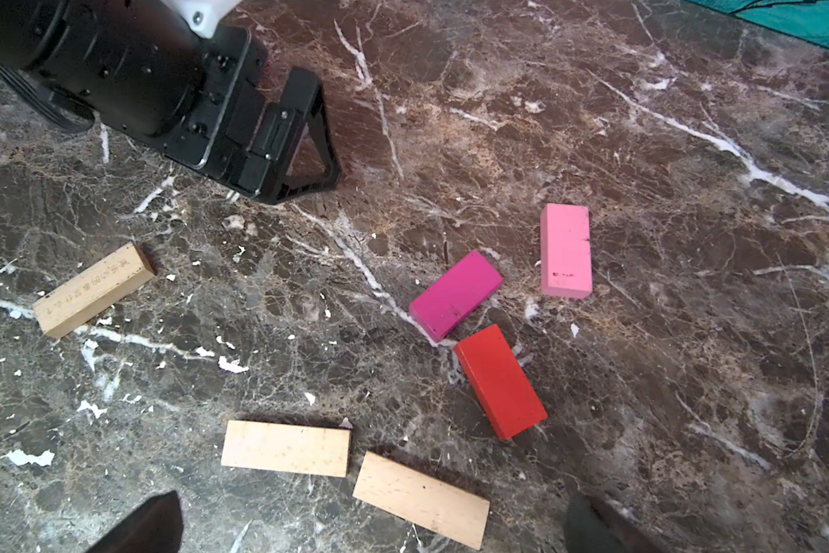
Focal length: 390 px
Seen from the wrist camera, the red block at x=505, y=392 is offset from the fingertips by 8.2 centimeters right.
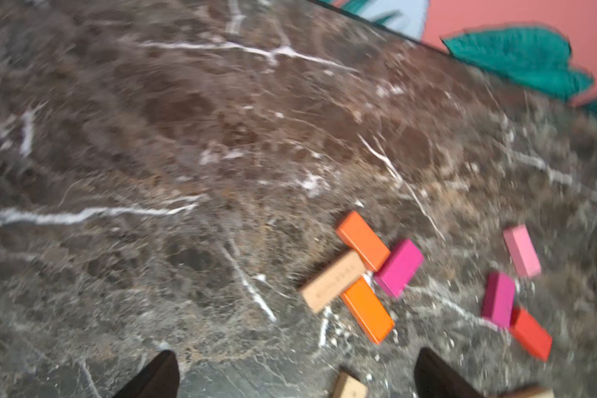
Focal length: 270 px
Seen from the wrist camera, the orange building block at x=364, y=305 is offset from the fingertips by 7.5 centimeters right.
